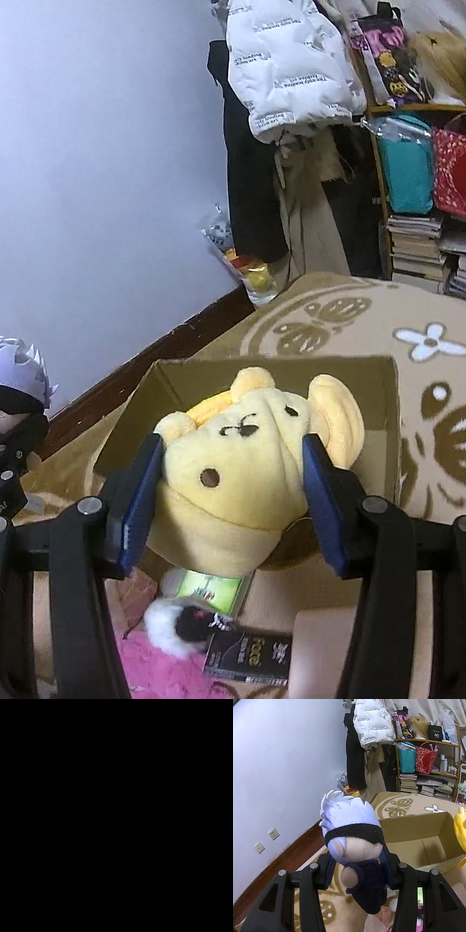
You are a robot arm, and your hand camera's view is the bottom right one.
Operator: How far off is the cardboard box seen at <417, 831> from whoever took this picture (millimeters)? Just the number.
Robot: 285
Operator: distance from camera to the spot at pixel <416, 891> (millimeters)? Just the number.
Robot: 45
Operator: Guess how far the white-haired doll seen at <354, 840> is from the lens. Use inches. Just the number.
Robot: 2.9
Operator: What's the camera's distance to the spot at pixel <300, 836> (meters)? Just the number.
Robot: 1.046
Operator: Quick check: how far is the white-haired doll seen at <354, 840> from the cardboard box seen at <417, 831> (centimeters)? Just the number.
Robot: 29.3
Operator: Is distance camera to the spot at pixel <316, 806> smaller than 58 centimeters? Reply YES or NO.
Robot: NO
